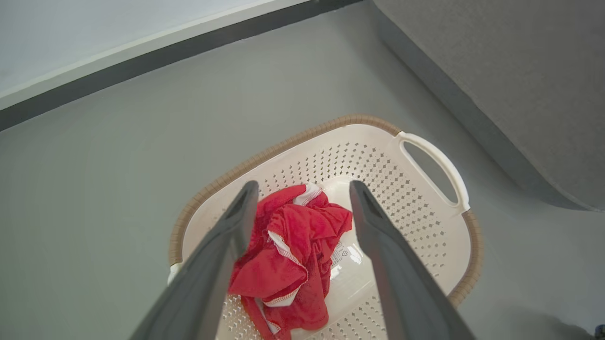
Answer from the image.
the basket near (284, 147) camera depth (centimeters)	26
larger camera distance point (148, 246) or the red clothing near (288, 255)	point (148, 246)
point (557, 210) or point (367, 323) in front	point (367, 323)
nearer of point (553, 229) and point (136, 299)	point (136, 299)
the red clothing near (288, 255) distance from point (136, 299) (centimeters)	24
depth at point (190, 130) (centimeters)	41
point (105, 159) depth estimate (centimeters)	38
